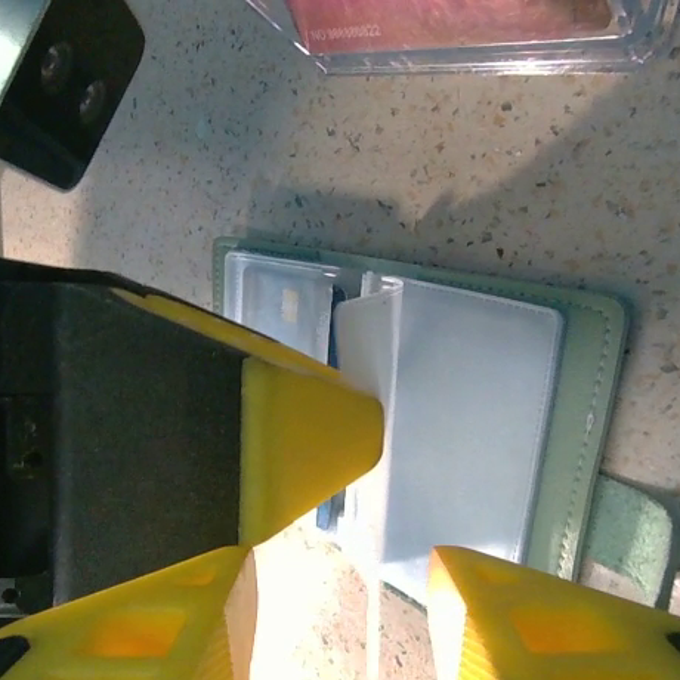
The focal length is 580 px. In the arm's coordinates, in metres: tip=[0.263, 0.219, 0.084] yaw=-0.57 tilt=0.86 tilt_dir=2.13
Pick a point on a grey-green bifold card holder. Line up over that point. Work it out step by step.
Grey-green bifold card holder: pixel (629, 525)
Spot straight below the gripper: (543, 478)
Offset right in the picture ~ 0.017 m
Offset up in the picture ~ -0.009 m
Picture right, in the arm's axes = (cos(yaw), sin(yaw)) = (cos(-0.57), sin(-0.57)) = (0.842, -0.540)
Picture up, in the arm's axes = (-sin(yaw), cos(yaw)) = (0.540, 0.842)
Move = offset right * picture right + offset up * picture up = 0.017 * (0.842, -0.540) + (-0.009) * (0.540, 0.842) = (0.009, -0.017) m
Target = tip + move = (0.263, 0.219) + (0.009, -0.017) = (0.272, 0.202) m
Length of the move = sqrt(0.009**2 + (-0.017)**2) = 0.019 m
Already lined up (within 0.02 m)? 0.019 < 0.02, so yes
